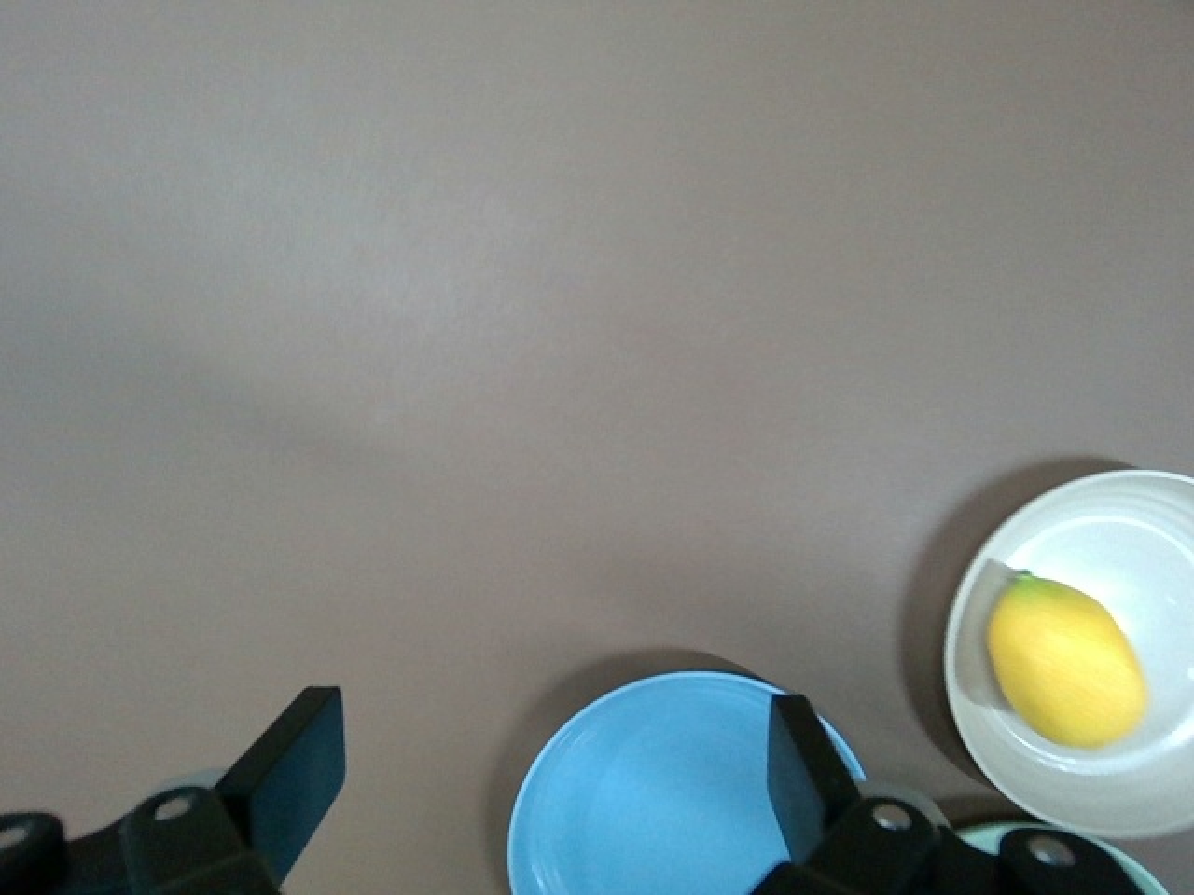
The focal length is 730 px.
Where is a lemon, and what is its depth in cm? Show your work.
Position in the image: (1066, 660)
Edge pixels: (1017, 712), (1112, 617)
Apparent span = sqrt((1112 - 1017)**2 + (712 - 617)**2) = 134 px
Physical span ~ 6.7 cm
Distance from the camera = focal length * physical span / apparent span = 730 * 6.7 / 134 = 36.5 cm
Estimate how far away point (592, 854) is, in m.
0.396
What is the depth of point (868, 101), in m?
0.384
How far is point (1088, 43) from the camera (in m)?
0.385
